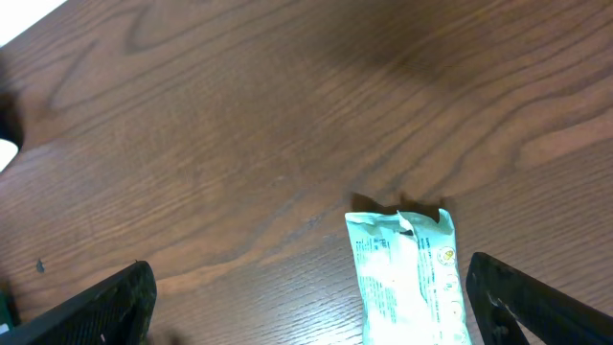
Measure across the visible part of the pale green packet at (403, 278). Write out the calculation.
Actual size ~ 6.8 cm
Endpoints: (359, 285), (456, 272)
Apparent size = sqrt((456 - 359)**2 + (285 - 272)**2) = 98 px
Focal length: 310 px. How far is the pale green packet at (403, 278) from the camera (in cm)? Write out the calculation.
Distance = focal length * actual size / apparent size = 310 * 6.8 / 98 = 21.5 cm
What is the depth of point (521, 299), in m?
0.070
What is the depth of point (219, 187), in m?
0.288
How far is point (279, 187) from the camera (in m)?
0.272
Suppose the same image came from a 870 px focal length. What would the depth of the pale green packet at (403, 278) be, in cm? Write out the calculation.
Distance = focal length * actual size / apparent size = 870 * 6.8 / 98 = 60.4 cm
